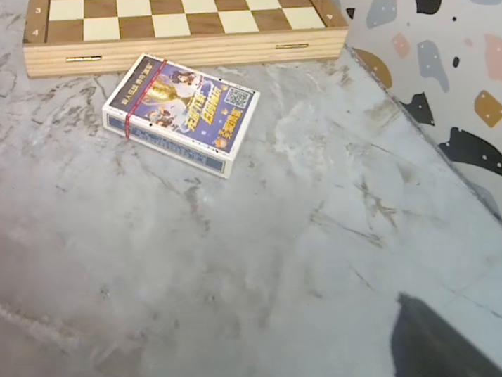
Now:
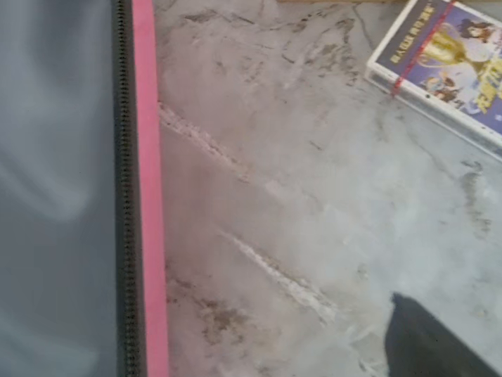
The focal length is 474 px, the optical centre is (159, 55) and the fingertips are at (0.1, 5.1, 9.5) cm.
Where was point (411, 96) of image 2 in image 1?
[139, 129]
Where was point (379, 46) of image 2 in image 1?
[112, 94]
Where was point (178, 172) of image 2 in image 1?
out of view
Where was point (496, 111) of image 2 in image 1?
[201, 128]
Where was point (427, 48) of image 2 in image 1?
[148, 92]
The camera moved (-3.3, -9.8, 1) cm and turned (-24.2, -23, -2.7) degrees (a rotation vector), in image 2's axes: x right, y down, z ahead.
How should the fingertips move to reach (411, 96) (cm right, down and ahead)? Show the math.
In image 1: (139, 129)
Lens distortion: small
Without the rotation = (139, 129) rotated by (24.2, 23, 2.7) degrees = (343, -76)
Parallax in y = -76 − 96 = -172 px
Pixels from centre = -76 − 55 = -131 px
Depth = (focal length × move down − pixels from centre × move ahead) / parallax = (474 × (-9.8) − (-131) × 1) / (-172) = (-4645.2 − (-131)) / (-172) = -4514.2 / (-172) = 26.2 cm
Right of the camera ≈ 13.9 cm
Down from the camera ≈ 2.1 cm
From the fingertips = (right, down, depth) − fingertips = (13.9, 2.1, 26.2) − (0.1, 5.1, 9.5) = (13.8, -3.0, 16.7) cm
Would the fingertips close on that exact spot? no
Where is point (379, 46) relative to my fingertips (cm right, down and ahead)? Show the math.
In image 1: (112, 94)
Lens distortion: small
Without the rotation = (112, 94) rotated by (24.2, 23, 2.7) degrees = (316, -116)
Parallax in y = -116 − 46 = -162 px
Pixels from centre = -116 − 55 = -171 px
Depth = (focal length × move down − pixels from centre × move ahead) / parallax = (474 × (-9.8) − (-171) × 1) / (-162) = (-4645.2 − (-171)) / (-162) = -4474.2 / (-162) = 27.6 cm
Right of the camera = (x − centre x) × depth / focal length = (379 − 159) × 27.6 / 474 = 12.8 cm
Down from the camera = (y − centre y) × depth / focal length = (46 − 55) × 27.6 / 474 = -0.5 cm
From the fingertips = (right, down, depth) − fingertips = (12.8, -0.5, 27.6) − (0.1, 5.1, 9.5) = (12.7, -5.6, 18.1) cm
Would the fingertips close on that exact spot? no
